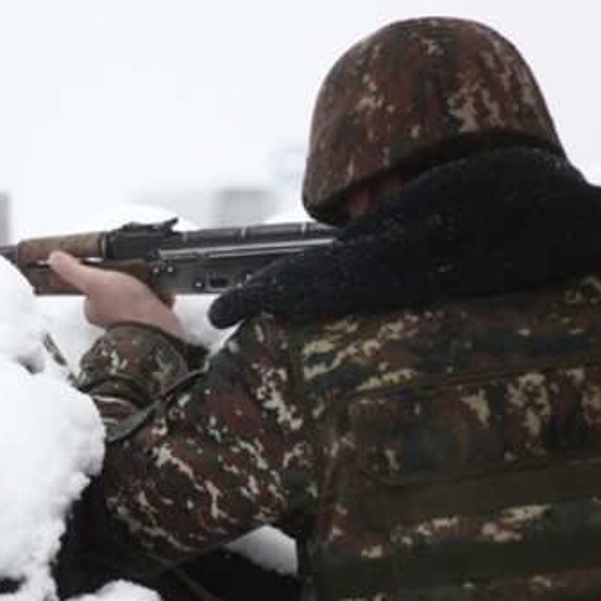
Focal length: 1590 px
How far from the camera would you say the camouflage helmet is?
a. 2.83 meters b. 0.92 meters c. 4.94 meters d. 1.62 meters
d.
Distance of the rifle from the lens?
a. 2.06 meters b. 1.05 meters
a.
Find the real distance, not the image one, between the black scarf at (467, 242) and the rifle at (140, 254).
a. 0.59 meters b. 1.16 meters c. 0.30 meters
a.
